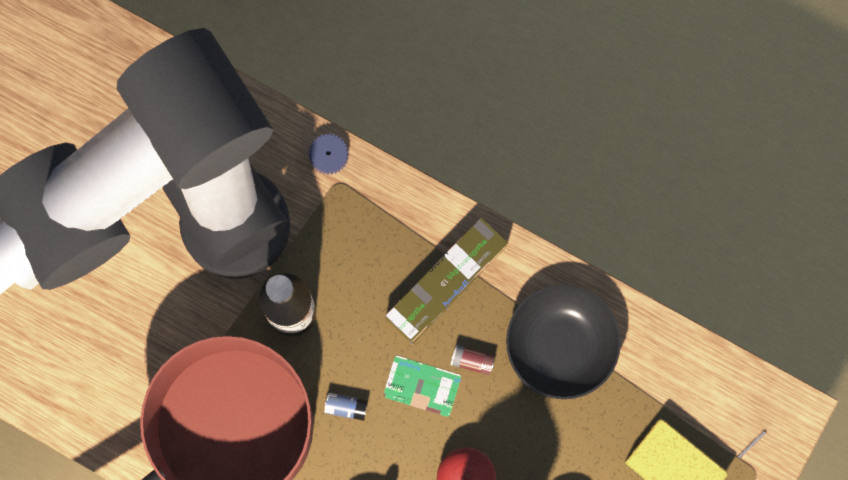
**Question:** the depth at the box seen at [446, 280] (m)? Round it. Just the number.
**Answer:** 2.3

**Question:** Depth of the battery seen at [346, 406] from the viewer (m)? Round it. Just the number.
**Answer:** 2.3

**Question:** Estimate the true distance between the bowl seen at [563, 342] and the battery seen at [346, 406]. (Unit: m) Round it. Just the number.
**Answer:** 0.3

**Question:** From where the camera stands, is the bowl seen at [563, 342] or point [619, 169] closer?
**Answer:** bowl seen at [563, 342]

